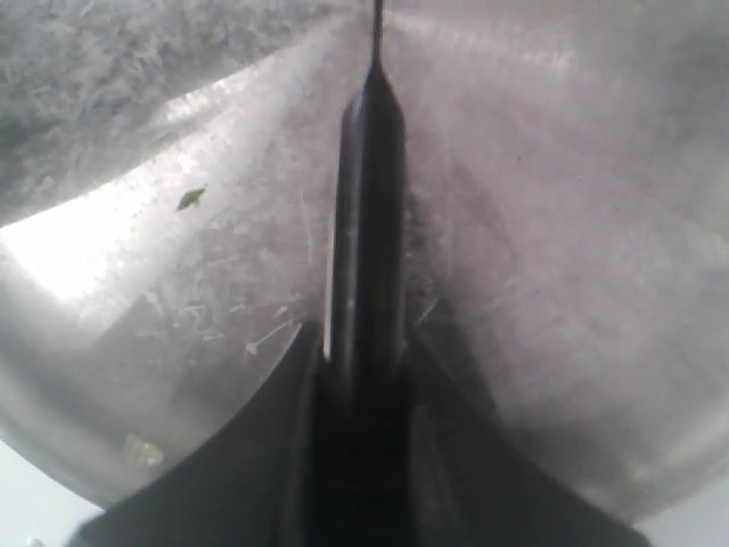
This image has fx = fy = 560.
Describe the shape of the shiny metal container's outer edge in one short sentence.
Its outer edge is curved and rounded.
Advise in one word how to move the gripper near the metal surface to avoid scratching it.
Gently
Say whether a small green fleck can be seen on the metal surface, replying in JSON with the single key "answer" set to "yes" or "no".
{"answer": "yes"}
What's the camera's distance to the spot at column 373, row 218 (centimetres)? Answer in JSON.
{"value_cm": 11.4}
